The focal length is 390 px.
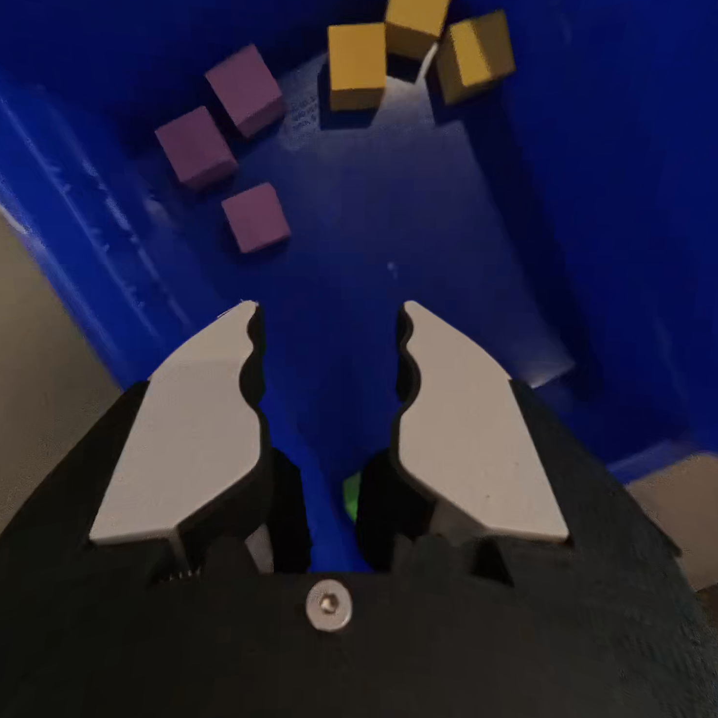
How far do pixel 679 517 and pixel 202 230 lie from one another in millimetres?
364

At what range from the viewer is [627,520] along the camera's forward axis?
0.07m

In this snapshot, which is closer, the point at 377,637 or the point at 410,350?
the point at 377,637

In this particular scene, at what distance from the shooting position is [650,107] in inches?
5.65

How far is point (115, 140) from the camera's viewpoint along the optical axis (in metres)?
0.17

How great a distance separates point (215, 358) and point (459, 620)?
0.07 m

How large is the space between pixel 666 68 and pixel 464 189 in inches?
3.65

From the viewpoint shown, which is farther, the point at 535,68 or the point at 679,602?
the point at 535,68

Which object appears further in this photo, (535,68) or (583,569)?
(535,68)

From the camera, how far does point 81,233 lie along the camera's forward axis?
12.7 cm

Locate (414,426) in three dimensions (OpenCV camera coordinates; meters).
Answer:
(0.011, 0.013, 0.082)

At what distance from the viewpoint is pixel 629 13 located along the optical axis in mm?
131

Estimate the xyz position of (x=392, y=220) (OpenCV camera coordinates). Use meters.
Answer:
(0.017, -0.078, 0.214)

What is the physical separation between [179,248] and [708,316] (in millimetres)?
241

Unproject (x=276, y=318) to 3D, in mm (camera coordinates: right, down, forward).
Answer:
(-49, -24, 222)

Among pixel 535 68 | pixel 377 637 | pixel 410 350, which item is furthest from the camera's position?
pixel 535 68

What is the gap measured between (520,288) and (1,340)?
300mm

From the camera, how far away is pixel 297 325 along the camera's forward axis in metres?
0.23

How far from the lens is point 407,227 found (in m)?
0.22

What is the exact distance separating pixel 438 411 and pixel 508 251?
17.1 centimetres

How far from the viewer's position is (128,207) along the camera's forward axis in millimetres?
160

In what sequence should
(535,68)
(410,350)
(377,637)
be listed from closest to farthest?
1. (377,637)
2. (410,350)
3. (535,68)

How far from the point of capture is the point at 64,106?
0.478 feet
